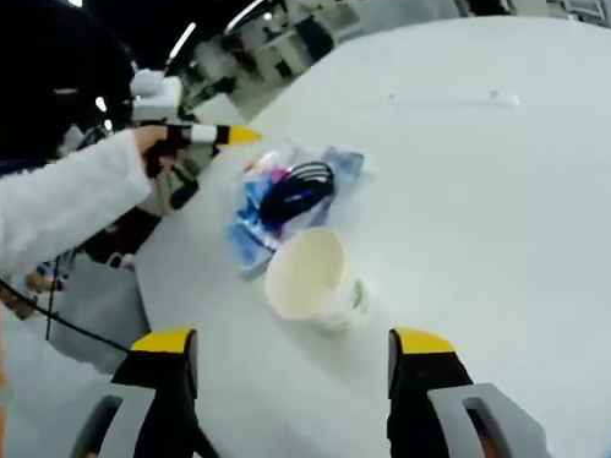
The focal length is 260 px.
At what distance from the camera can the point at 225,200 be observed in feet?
1.667

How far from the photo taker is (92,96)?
279.7cm

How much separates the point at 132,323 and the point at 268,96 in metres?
4.330

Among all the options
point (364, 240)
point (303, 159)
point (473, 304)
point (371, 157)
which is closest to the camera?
point (473, 304)

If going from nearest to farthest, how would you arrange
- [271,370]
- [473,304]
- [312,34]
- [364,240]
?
[473,304], [271,370], [364,240], [312,34]

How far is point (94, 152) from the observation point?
0.231 meters

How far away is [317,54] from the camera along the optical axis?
3.046 metres

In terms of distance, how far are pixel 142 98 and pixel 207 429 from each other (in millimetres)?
414

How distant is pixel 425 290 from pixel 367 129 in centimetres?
28.9

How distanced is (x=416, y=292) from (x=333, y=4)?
9.526 feet

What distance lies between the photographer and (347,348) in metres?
0.208

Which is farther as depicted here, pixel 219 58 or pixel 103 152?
pixel 219 58

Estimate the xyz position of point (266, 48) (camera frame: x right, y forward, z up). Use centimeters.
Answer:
(-64.7, 379.0, 321.8)

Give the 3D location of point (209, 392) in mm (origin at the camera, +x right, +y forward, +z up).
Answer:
(-105, 240, -190)

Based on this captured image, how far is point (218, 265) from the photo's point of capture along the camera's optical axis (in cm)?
38.3

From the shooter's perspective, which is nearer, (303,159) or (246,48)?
(303,159)

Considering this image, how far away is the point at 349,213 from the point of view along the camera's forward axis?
306 millimetres

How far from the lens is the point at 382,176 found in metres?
0.313

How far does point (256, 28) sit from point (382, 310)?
16.471ft

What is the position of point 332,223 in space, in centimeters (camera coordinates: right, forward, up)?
(3.2, 31.1, 0.7)

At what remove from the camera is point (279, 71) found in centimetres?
412.3

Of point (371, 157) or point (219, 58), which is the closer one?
point (371, 157)

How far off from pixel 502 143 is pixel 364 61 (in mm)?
550
